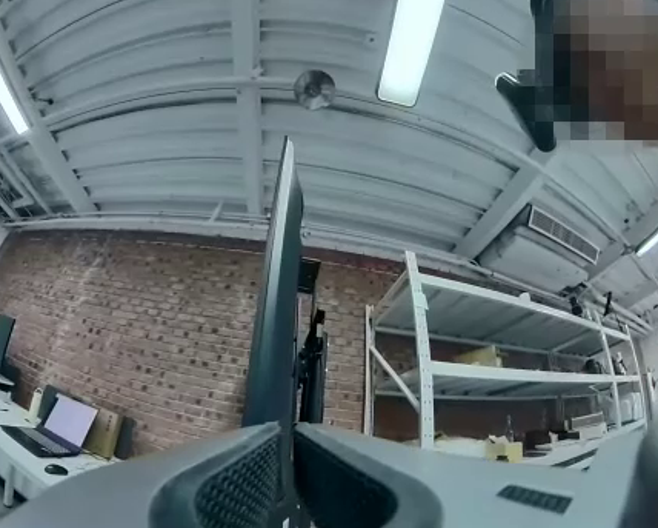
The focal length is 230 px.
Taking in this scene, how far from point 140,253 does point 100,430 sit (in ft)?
4.612

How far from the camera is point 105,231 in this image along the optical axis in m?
1.643

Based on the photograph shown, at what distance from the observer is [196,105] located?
133.9 cm

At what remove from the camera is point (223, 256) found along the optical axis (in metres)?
1.705

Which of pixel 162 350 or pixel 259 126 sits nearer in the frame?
pixel 162 350

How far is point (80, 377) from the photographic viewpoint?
888 mm

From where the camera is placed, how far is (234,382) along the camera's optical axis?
1167 millimetres

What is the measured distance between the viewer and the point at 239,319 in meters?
1.419

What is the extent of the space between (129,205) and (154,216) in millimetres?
616

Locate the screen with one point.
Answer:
[283,274]

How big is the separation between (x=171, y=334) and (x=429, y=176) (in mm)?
2192

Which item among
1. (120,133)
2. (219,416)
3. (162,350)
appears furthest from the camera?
(120,133)

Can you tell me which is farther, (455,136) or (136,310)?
(455,136)

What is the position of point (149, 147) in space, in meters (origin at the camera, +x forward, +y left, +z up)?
(1.507, 1.380, 1.032)

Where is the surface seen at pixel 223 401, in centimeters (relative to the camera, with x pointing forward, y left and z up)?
(108.6, 59.5, -78.0)

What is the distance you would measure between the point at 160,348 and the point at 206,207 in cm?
139.3

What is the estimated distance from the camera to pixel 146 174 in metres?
1.701

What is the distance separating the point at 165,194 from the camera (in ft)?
6.190
